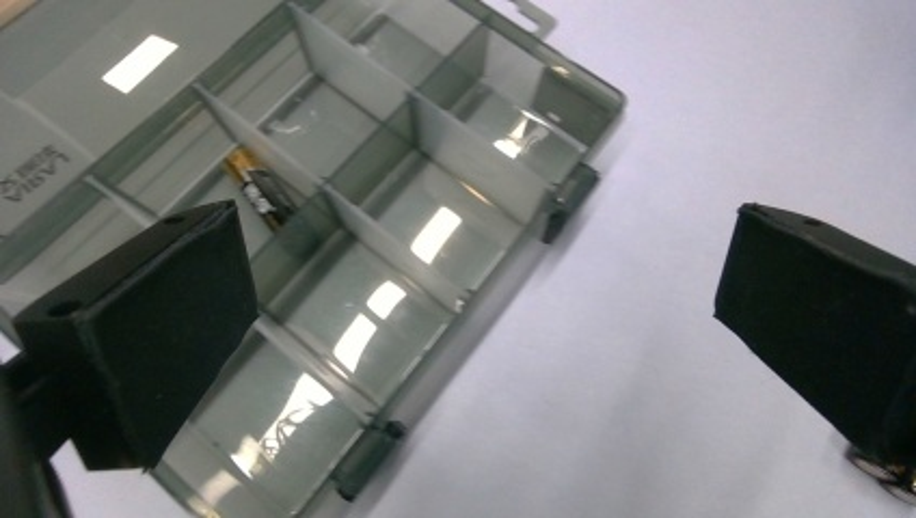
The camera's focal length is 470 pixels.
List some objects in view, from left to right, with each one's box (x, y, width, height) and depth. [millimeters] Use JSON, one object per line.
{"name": "clear plastic compartment box", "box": [0, 0, 624, 516], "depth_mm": 191}
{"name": "black and gold battery", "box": [223, 147, 73, 84], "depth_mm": 187}

